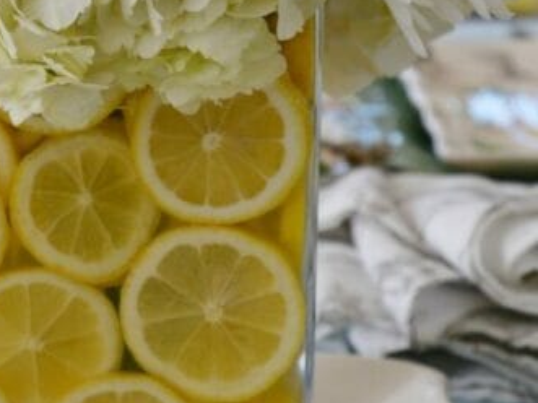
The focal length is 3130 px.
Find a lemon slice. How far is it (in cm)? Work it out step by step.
Location: (221, 153)
Endpoints: (138, 168), (309, 137)
Span in pixels = sqrt((309 - 138)**2 + (168 - 137)**2) = 174 px
True span ~ 5.8 cm
Depth = focal length * true span / span in pixels = 3130 * 5.8 / 174 = 104.3 cm
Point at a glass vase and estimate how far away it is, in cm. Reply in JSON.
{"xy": [69, 355], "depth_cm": 104.6}
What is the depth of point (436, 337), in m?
1.325
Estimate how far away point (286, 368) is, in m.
1.051
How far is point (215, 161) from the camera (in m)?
1.036
